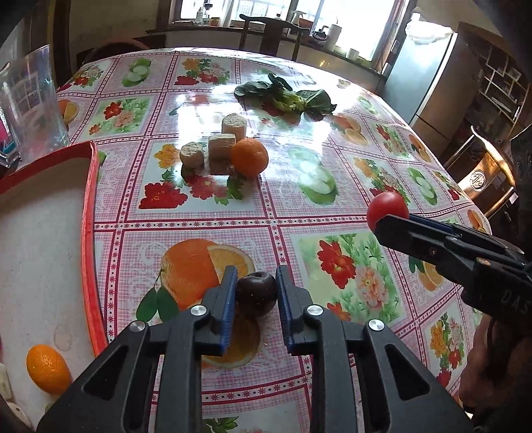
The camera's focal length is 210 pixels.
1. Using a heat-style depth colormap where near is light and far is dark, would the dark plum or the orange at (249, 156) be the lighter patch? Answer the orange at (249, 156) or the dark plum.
the dark plum
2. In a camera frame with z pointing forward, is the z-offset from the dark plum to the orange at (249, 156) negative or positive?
positive
